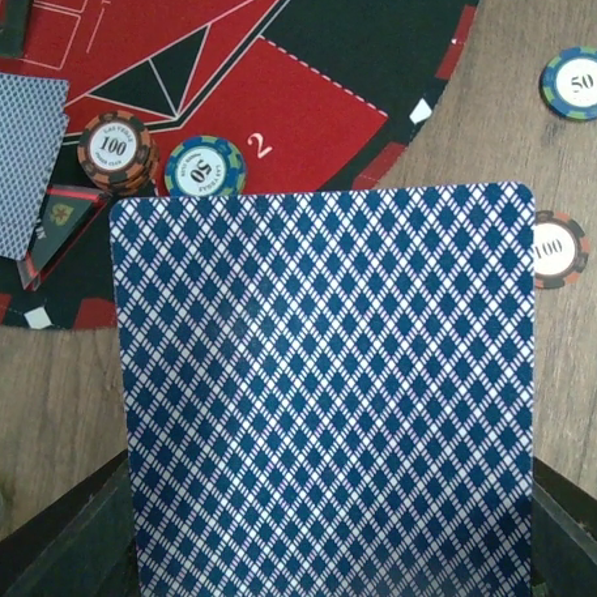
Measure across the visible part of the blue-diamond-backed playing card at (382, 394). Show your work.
Real span ~ 5.9 cm
Edges: (125, 405), (533, 388)
Span in pixels = sqrt((533 - 125)**2 + (405 - 388)**2) = 408 px
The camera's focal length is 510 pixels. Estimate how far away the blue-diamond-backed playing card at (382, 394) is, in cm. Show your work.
Distance = focal length * real span / span in pixels = 510 * 5.9 / 408 = 7.4 cm
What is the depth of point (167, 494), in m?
0.077
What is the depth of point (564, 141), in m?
0.264
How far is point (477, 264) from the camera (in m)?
0.071
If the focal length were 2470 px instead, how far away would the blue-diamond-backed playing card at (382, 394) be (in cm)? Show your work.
Distance = focal length * real span / span in pixels = 2470 * 5.9 / 408 = 35.7 cm
